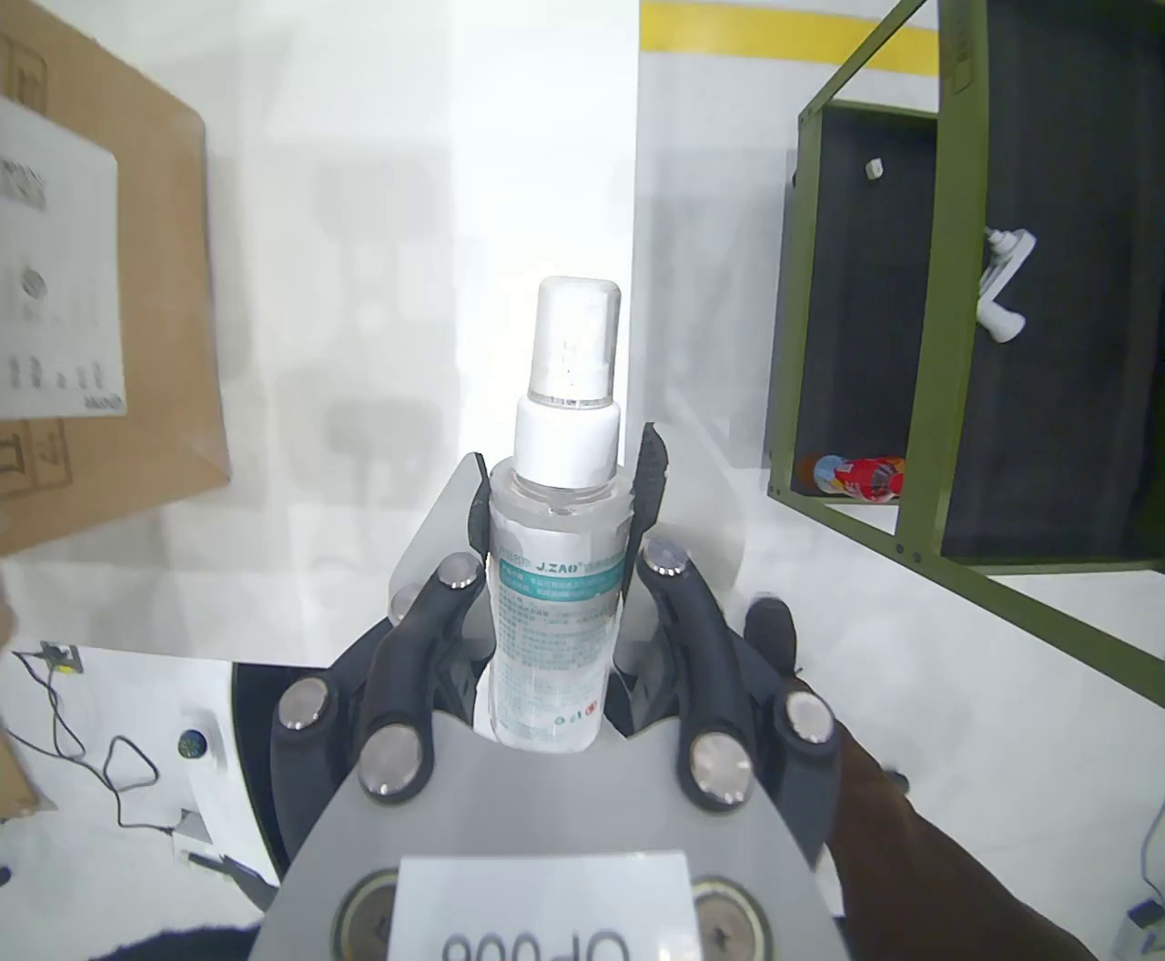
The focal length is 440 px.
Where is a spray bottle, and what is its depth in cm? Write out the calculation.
Pixel: (555, 565)
Edges: (489, 511), (631, 518)
Size in the image = √((631 − 489)² + (518 − 511)²) = 142 px
Physical size ≈ 3.5 cm
Depth = focal length × physical size ÷ size in the image = 440 × 3.5 ÷ 142 = 10.8 cm
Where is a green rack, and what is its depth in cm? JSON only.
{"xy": [947, 273], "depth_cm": 41.4}
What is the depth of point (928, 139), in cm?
66.1
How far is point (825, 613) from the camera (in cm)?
95.1
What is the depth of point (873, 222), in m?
0.69
